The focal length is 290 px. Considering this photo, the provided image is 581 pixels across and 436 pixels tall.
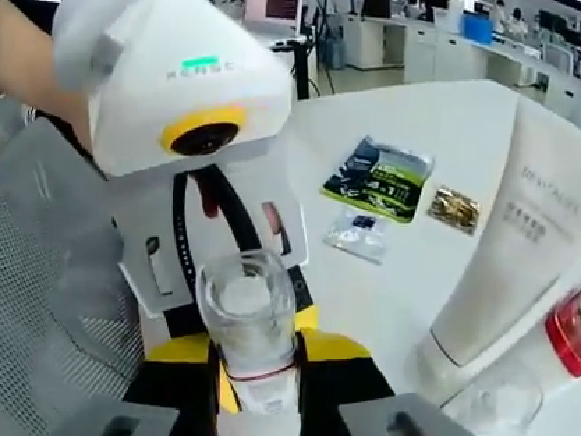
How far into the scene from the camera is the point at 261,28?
24.04 inches

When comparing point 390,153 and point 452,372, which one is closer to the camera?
point 452,372

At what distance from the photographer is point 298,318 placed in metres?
0.135

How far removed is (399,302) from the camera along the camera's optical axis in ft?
0.757

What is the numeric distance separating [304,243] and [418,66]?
2984mm

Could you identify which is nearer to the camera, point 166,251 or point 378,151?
point 166,251

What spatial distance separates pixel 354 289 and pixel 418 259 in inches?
2.91

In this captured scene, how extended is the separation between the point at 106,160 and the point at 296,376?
10.9cm

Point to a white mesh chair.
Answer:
(11,315)

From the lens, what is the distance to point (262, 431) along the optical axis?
0.517 feet

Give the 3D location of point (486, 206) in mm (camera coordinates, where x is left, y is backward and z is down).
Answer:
(-251, -313, -10)

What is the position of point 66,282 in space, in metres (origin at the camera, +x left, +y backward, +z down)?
(0.206, -0.210, 0.064)

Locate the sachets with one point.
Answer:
(381, 176)

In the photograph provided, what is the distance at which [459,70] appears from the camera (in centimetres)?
199.8

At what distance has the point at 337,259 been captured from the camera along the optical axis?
0.885 ft

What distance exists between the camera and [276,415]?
0.545 feet

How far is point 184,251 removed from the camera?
12.2 cm

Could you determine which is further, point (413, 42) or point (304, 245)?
point (413, 42)
